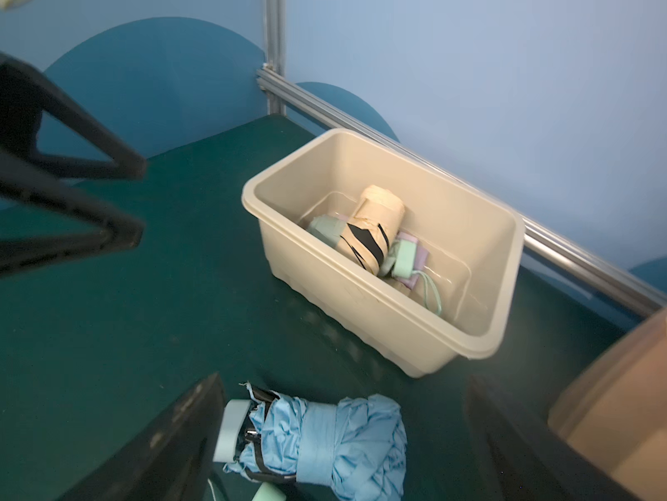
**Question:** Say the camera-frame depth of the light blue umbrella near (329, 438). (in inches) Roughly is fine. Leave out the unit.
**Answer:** 10

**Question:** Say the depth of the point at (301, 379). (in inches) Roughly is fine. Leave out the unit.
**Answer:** 13

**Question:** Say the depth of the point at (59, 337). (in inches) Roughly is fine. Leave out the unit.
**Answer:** 13

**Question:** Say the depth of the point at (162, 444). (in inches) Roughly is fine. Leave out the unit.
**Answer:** 3

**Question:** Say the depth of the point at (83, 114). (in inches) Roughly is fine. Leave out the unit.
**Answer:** 7

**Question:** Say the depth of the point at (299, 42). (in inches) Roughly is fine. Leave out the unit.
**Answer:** 23

